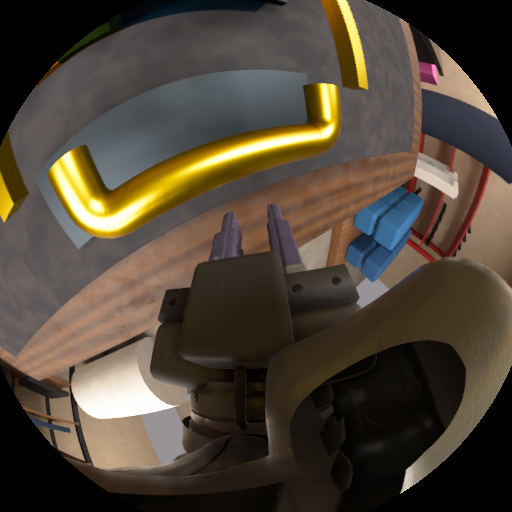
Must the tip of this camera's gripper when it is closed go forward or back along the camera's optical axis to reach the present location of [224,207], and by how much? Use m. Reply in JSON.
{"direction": "forward", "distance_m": 0.059}

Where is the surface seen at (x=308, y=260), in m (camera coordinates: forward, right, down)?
(2.167, 0.701, 0.060)

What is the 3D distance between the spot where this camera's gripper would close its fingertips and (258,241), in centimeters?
12.7

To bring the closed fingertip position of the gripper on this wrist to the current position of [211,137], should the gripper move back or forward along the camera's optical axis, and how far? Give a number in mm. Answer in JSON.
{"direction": "back", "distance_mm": 26}

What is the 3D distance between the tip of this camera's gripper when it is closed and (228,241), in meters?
0.05

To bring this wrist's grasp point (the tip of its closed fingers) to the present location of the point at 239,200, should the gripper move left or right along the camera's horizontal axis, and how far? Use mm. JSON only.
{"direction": "left", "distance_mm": 20}

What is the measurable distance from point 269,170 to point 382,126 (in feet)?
1.12

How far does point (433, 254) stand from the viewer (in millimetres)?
2434

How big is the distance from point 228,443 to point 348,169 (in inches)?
15.80

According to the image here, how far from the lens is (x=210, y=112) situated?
0.11 meters

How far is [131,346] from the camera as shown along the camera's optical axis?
3.987ft

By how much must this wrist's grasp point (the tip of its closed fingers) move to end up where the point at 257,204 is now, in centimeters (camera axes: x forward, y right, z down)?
(8.2, 0.4, -4.2)

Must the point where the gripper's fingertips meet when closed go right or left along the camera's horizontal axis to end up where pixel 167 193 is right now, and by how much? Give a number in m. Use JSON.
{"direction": "left", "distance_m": 0.026}

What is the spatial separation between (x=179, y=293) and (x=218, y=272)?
0.04 metres

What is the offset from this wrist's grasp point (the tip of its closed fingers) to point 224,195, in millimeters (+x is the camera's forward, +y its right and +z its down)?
(30, -35, -37)

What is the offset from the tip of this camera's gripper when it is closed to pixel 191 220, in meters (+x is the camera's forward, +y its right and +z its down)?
(0.046, -0.080, -0.012)

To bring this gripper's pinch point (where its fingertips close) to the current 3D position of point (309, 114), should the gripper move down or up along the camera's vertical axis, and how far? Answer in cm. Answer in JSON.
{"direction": "up", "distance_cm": 3.6}

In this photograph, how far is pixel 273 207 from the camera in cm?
13.6

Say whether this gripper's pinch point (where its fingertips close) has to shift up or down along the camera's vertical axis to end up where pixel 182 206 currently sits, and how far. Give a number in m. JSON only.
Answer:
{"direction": "up", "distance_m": 0.021}

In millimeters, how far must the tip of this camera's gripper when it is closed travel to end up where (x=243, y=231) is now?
100
